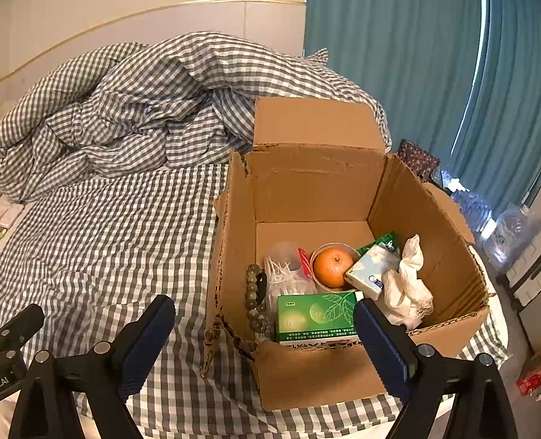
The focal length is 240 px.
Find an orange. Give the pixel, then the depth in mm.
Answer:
[333,266], 307 mm

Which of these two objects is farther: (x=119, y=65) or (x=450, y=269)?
(x=119, y=65)

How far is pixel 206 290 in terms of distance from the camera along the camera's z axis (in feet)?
1.077

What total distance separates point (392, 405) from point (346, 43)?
164.8 centimetres

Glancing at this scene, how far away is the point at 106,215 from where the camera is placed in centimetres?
44.6

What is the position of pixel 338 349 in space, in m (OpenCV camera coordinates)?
(0.041, 0.077, 0.125)

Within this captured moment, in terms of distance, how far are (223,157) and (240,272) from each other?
0.392 metres

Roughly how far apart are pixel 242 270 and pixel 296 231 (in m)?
0.183

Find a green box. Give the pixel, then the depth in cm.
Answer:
(315, 316), 21.0 cm

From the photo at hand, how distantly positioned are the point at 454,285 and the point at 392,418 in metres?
0.165

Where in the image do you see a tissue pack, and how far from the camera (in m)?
[371, 270], 0.285 m

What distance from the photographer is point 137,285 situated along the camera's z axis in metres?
0.321

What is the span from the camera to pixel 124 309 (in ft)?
0.937

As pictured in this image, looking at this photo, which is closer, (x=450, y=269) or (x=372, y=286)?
(x=450, y=269)

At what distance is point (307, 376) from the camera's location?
138 mm

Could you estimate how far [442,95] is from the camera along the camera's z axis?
1.395m

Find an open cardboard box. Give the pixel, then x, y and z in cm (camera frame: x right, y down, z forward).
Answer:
(433,243), at (19.9, 2.6, 24.6)

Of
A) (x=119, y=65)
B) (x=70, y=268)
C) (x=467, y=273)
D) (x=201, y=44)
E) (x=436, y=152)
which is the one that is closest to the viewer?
(x=467, y=273)

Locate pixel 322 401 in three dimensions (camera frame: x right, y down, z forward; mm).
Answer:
(47, 159, 165)

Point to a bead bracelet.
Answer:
[255,302]

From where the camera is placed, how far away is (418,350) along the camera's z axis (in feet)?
0.212

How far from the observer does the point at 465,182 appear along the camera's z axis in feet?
5.568
